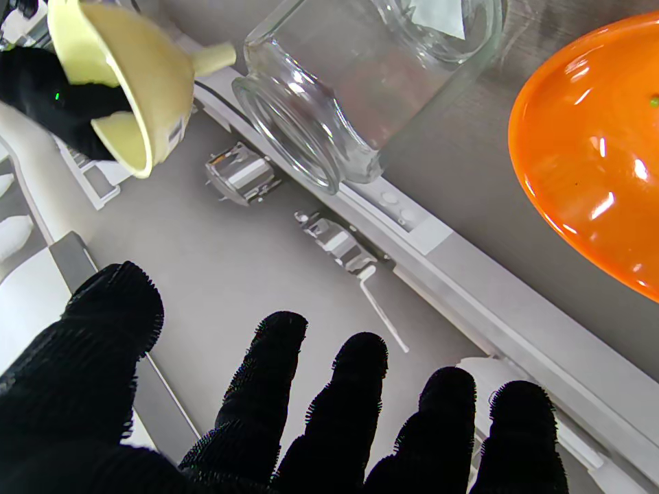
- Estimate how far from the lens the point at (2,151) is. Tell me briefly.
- Depth: 31.3 inches.
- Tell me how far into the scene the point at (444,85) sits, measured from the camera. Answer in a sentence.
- It's roughly 9.1 inches from the lens.
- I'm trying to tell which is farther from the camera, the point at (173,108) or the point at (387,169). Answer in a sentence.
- The point at (387,169) is further away.
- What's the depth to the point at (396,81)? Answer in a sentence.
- The point at (396,81) sits about 8.8 inches away.
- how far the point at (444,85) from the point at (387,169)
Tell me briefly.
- ~13.3 inches
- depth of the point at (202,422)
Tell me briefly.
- Roughly 17.8 inches.
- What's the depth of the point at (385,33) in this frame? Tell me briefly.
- Looks like 9.5 inches.
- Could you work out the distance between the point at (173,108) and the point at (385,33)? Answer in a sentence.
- I'd say 5.8 inches.
